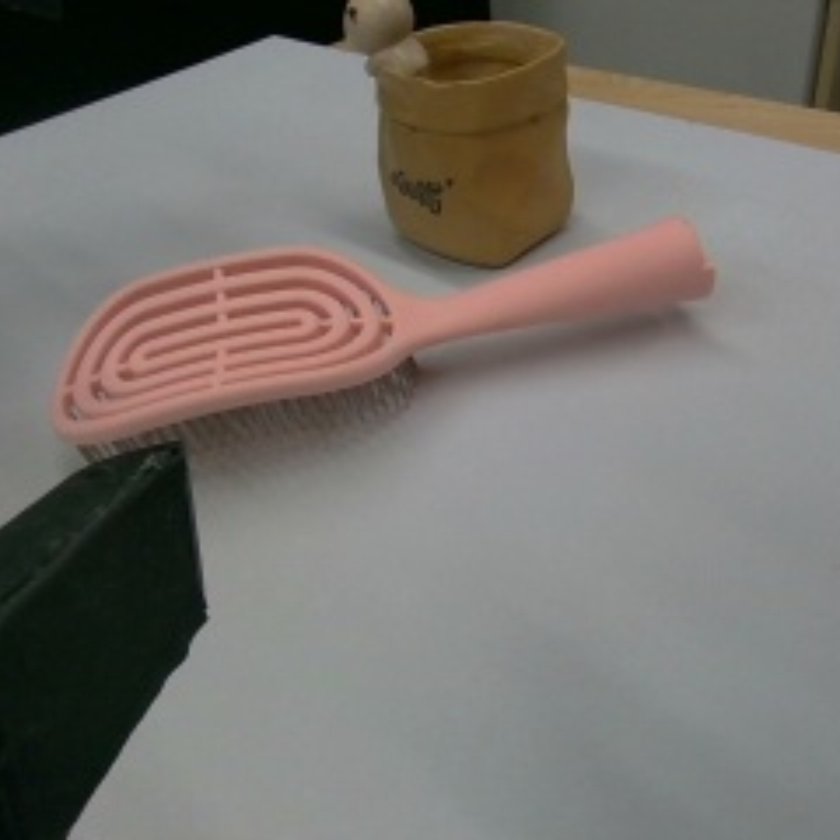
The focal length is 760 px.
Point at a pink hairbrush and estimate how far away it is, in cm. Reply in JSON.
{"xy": [246, 330], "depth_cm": 24.6}
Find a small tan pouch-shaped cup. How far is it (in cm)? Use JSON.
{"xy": [474, 117], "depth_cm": 27.4}
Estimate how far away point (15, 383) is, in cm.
29.7
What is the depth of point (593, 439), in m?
0.237
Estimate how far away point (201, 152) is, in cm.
45.8
